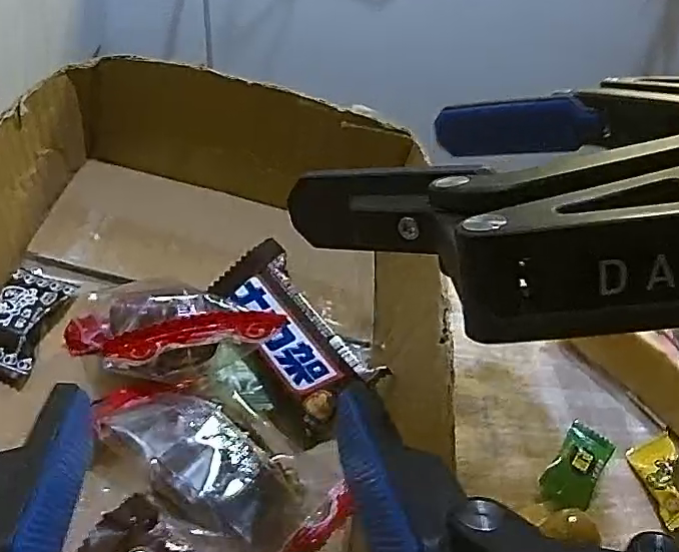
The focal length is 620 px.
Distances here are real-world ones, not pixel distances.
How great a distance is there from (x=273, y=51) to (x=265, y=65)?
2.1 centimetres

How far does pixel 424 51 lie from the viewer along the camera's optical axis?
703 millimetres

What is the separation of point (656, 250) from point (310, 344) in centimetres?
14.4

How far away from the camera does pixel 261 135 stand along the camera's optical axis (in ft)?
0.945

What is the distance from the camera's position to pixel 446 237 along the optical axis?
4.36 inches

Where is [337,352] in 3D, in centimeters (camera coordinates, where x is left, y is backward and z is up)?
(0.0, -21.2, -2.6)

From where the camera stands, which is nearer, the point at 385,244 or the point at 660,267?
the point at 660,267

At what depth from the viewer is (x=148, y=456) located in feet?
0.577

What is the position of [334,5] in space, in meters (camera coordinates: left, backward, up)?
(-0.004, -0.657, 0.306)

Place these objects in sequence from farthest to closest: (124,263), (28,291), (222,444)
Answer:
(124,263) → (28,291) → (222,444)

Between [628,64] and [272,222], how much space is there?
0.648 metres

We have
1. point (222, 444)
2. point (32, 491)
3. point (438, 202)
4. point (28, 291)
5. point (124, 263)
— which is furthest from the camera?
point (124, 263)

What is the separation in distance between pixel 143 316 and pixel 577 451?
7.54 inches

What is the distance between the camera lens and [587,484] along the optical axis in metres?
0.235

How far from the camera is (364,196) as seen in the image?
0.449ft

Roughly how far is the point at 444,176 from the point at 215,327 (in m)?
0.085

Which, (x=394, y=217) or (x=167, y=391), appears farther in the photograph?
(x=167, y=391)

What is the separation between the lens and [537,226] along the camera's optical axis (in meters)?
0.093

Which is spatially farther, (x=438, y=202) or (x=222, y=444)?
(x=222, y=444)

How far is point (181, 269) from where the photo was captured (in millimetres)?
257

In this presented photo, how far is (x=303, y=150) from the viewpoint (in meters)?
0.290

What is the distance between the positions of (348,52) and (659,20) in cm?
42.2

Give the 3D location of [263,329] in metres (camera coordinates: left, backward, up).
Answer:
(0.023, -0.186, -0.016)
